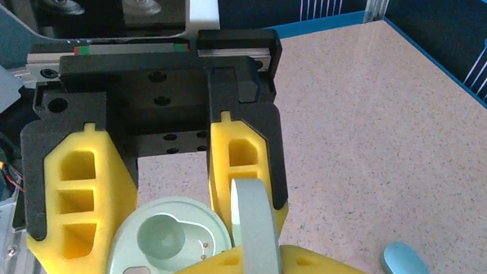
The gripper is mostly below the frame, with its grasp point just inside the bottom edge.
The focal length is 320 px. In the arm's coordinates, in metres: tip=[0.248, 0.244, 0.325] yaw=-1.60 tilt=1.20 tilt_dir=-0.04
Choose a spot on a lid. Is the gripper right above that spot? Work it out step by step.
Lid: pixel (255, 247)
Going straight down, the gripper lands at: (267, 262)
Error right in the image ≈ -0.003 m
Error up in the image ≈ -0.005 m, after correcting for the viewing angle (in raw pixels, the point is above the landing spot)
Image right, in the arm's axes = (cos(yaw), sin(yaw)) = (cos(-1.60), sin(-1.60)) = (-0.029, -1.000)
Image up, in the arm's axes = (-sin(yaw), cos(yaw)) = (1.000, -0.029)
Move = error right · image right + error up · image up = -0.003 · (-0.029, -1.000) + (-0.005) · (1.000, -0.029) = (-0.005, 0.003) m
New position = tip + move = (0.248, 0.244) + (-0.005, 0.003) = (0.243, 0.247) m
Length of the move = √((-0.005)² + 0.003²) = 0.006 m
Lined up (within 0.02 m)? 0.006 < 0.02, so yes
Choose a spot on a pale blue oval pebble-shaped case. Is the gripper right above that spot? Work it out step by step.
Pale blue oval pebble-shaped case: pixel (405, 267)
Going straight down, the gripper lands at: (267, 262)
Error right in the image ≈ 0.172 m
Error up in the image ≈ 0.109 m
Image right, in the arm's axes = (cos(yaw), sin(yaw)) = (cos(-1.60), sin(-1.60)) = (-0.029, -1.000)
Image up, in the arm's axes = (-sin(yaw), cos(yaw)) = (1.000, -0.029)
Move = error right · image right + error up · image up = 0.172 · (-0.029, -1.000) + 0.109 · (1.000, -0.029) = (0.104, -0.175) m
New position = tip + move = (0.248, 0.244) + (0.104, -0.175) = (0.352, 0.069) m
Length of the move = √(0.104² + (-0.175)²) = 0.204 m
Lined up (within 0.02 m)? 0.204 ≥ 0.02, so no
